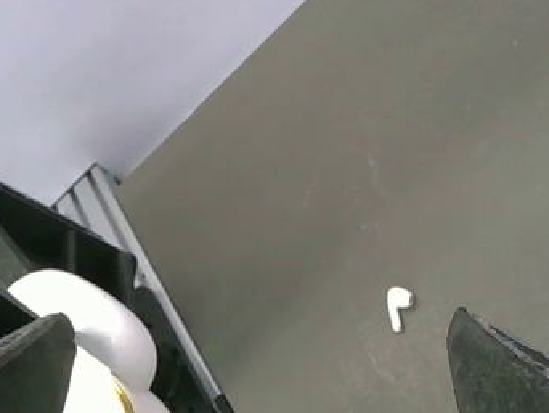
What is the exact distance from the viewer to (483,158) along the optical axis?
0.487 m

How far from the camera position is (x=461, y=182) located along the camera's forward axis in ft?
1.599

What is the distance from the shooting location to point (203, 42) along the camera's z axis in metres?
0.719

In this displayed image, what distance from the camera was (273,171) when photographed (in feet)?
1.965

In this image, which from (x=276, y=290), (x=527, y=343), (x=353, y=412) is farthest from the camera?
(x=276, y=290)

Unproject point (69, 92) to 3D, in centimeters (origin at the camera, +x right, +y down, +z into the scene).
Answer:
(-21.9, -12.2, 68.1)

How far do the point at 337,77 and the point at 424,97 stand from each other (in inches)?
3.94

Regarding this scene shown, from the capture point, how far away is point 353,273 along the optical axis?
499 mm

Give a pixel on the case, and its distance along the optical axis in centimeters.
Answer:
(93, 394), 15.6 centimeters

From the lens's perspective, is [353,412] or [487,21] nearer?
[353,412]

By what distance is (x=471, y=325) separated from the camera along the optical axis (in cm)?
13.4

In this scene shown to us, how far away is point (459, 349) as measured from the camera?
0.140 metres

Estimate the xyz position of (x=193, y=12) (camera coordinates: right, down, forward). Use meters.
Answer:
(-0.088, -0.210, 0.694)

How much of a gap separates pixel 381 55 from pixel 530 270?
26.2 cm

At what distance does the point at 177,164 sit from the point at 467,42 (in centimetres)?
31.5

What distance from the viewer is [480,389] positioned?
12.6 centimetres

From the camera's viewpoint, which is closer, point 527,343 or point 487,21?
point 527,343

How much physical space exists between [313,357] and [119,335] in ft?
1.092
